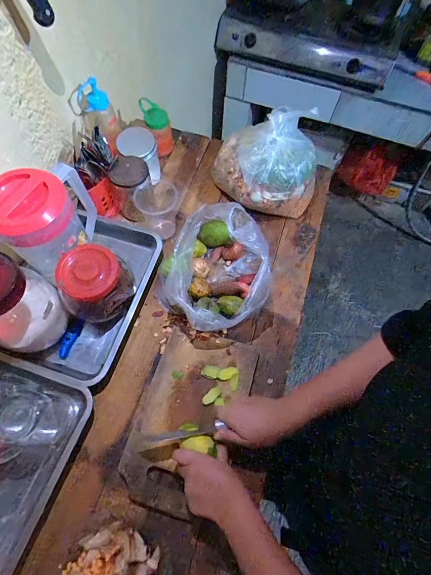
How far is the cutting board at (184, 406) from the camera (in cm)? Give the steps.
Edges: (239, 343), (161, 512)
Physical span ≈ 33.4 cm
Apparent span = √((239 − 161)² + (512 − 343)²) = 186 px
Focal length ≈ 310 px
Distance from the camera = focal length × physical span ÷ apparent span = 310 × 33.4 ÷ 186 = 55.7 cm
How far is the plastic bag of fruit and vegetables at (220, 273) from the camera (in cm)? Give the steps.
Edges: (215, 203), (215, 332)
Physical span ≈ 25.7 cm
Apparent span = 332 − 203 = 129 px
Distance from the camera = focal length × physical span ÷ apparent span = 310 × 25.7 ÷ 129 = 61.8 cm
